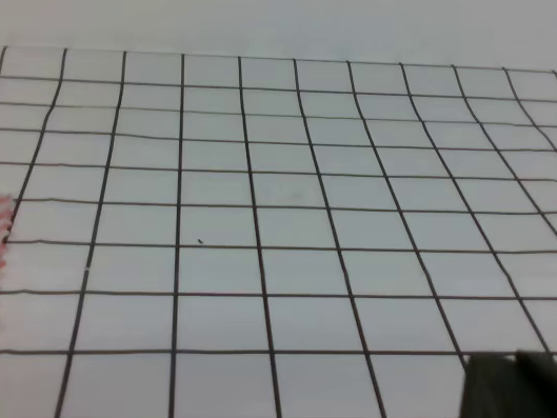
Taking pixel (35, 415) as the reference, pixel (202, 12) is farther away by 268 millimeters.
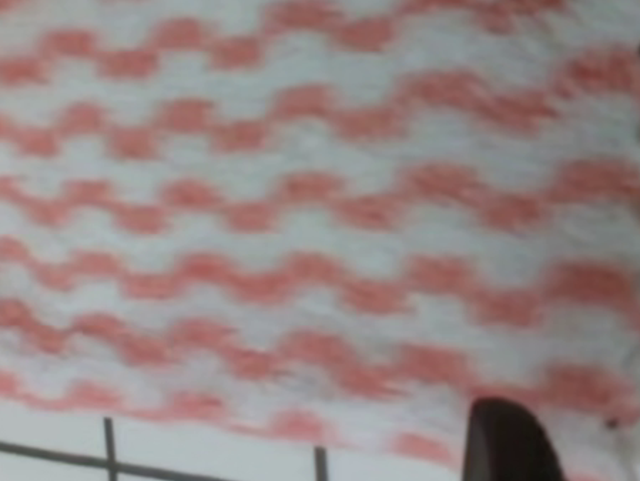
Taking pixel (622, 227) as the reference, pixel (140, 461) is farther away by 43 millimeters.
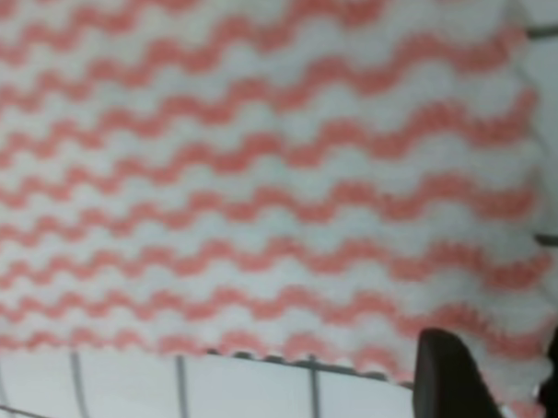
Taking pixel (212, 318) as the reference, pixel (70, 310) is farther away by 28 millimeters.
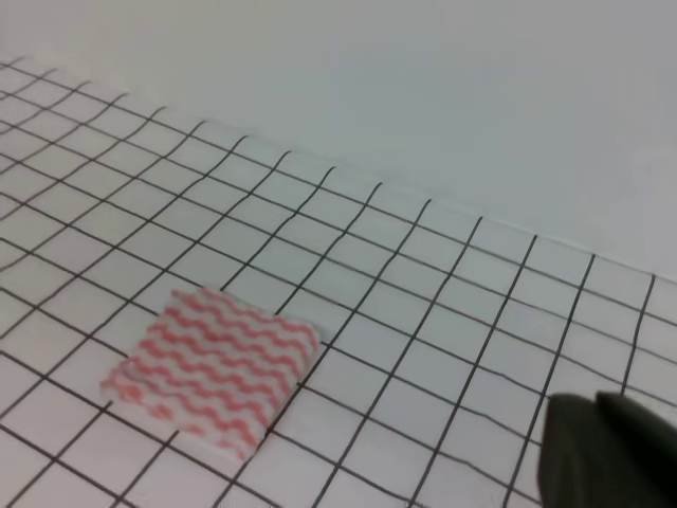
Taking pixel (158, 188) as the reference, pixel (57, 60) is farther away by 133 millimeters.
